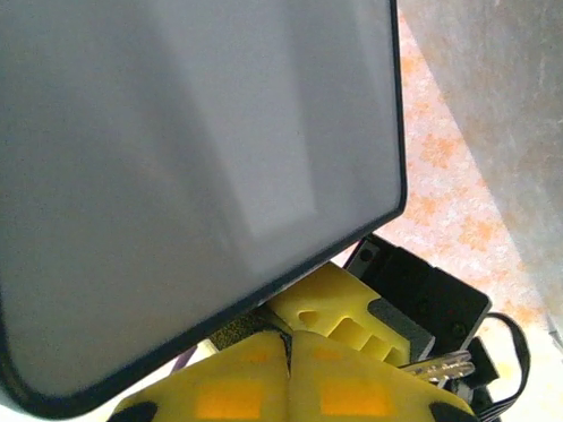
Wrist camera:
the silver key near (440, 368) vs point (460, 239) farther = Point (460, 239).
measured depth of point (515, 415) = 69.7 cm.
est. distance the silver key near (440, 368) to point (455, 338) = 1.6 cm.
